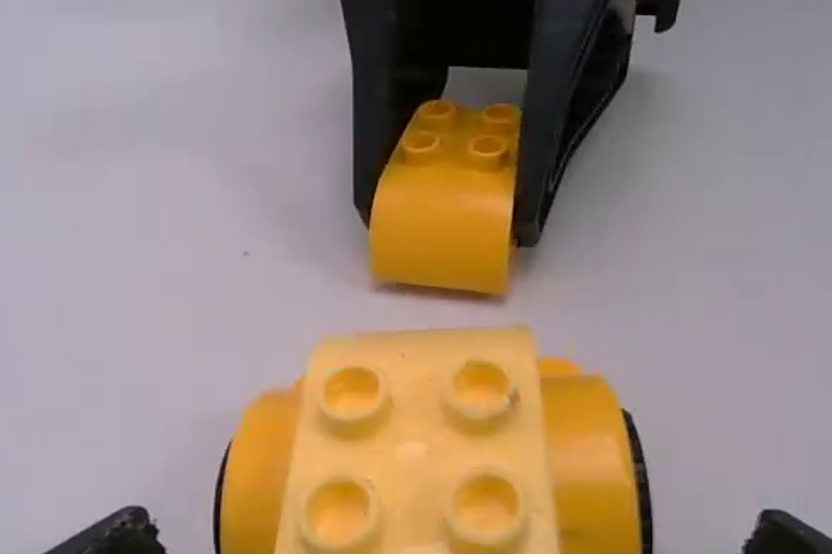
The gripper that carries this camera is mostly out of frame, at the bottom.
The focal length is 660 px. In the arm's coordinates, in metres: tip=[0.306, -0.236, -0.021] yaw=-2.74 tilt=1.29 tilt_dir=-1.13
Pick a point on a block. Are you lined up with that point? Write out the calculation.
Block: at (446, 232)
Where the gripper would land if it went straight down: (449, 546)
Error right in the image ~ -0.001 m
Error up in the image ~ 0.073 m
Image right, in the arm's axes = (cos(yaw), sin(yaw)) = (cos(-2.74), sin(-2.74)) = (-0.920, -0.391)
Image up, in the arm's axes = (-sin(yaw), cos(yaw)) = (0.391, -0.920)
Move = error right * image right + error up * image up = -0.001 * (-0.920, -0.391) + 0.073 * (0.391, -0.920) = (0.029, -0.067) m
Goal = tip + move = (0.306, -0.236) + (0.029, -0.067) = (0.335, -0.303) m
Distance to move = sqrt(0.029**2 + (-0.067)**2) = 0.073 m
Lined up (within 0.02 m)? 0.073 >= 0.02, so no
